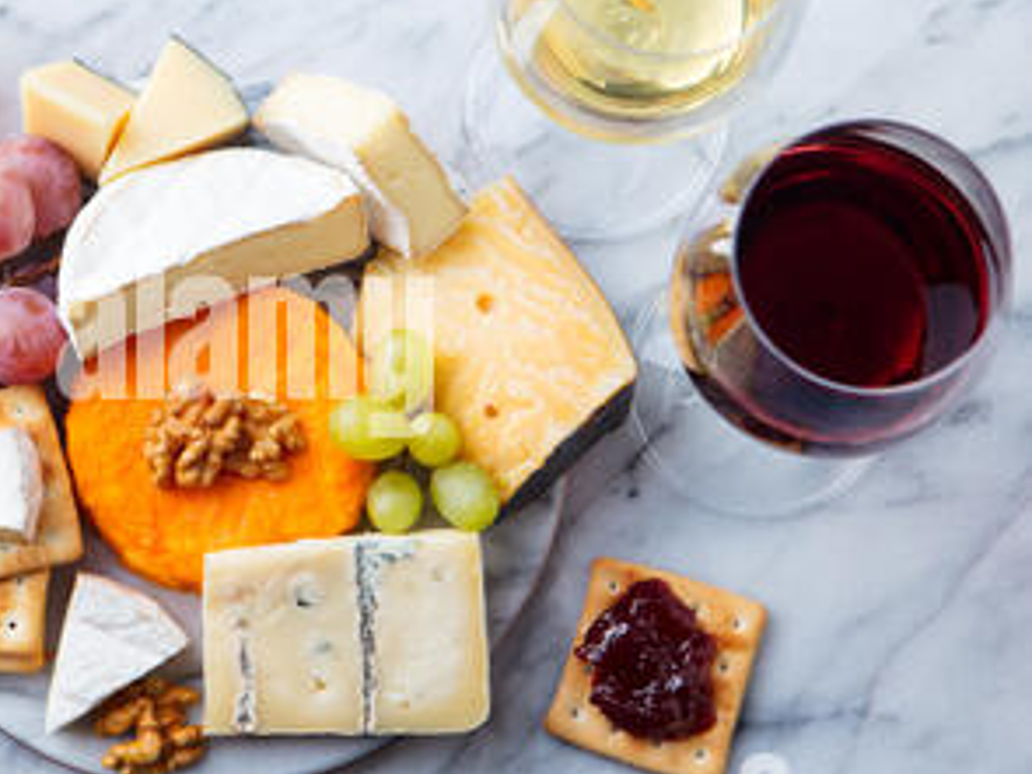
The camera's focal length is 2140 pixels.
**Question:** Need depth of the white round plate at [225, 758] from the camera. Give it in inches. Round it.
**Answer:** The camera is 30in from the white round plate at [225, 758].

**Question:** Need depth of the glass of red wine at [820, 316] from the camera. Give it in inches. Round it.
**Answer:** The camera is 26in from the glass of red wine at [820, 316].

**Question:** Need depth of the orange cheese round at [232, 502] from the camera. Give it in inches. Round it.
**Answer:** The camera is 30in from the orange cheese round at [232, 502].

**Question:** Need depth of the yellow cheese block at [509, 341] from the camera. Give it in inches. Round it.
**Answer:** The camera is 29in from the yellow cheese block at [509, 341].

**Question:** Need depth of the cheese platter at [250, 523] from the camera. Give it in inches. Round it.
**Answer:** The camera is 30in from the cheese platter at [250, 523].

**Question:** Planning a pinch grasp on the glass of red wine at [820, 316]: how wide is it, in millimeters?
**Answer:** My estimate is 96mm.

